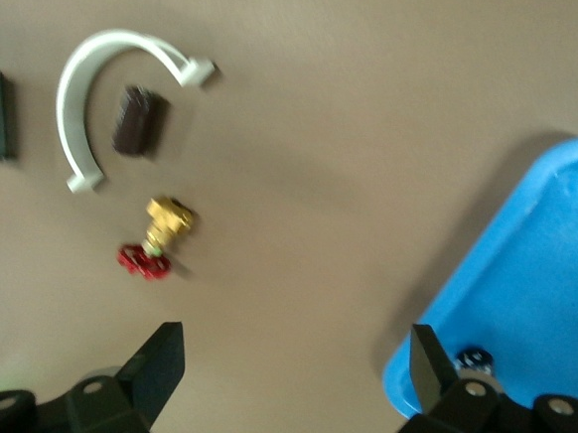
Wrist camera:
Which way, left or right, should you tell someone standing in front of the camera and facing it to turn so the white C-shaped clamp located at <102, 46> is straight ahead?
Right
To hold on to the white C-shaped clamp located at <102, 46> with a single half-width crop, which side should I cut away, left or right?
Right
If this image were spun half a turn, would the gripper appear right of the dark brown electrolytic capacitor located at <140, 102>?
No
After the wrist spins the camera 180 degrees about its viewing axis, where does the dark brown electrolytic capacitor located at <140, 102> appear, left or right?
Right
